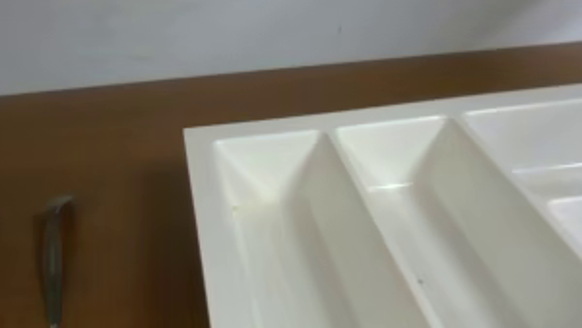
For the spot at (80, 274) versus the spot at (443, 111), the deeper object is the spot at (443, 111).
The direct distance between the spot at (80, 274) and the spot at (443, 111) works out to 0.254 meters.
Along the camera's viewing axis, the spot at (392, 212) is 0.424 meters out.
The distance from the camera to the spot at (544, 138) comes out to 0.448 meters.
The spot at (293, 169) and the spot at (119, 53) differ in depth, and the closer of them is the spot at (293, 169).
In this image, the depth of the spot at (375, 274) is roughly 0.330 meters.
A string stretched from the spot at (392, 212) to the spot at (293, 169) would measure 0.070 meters.
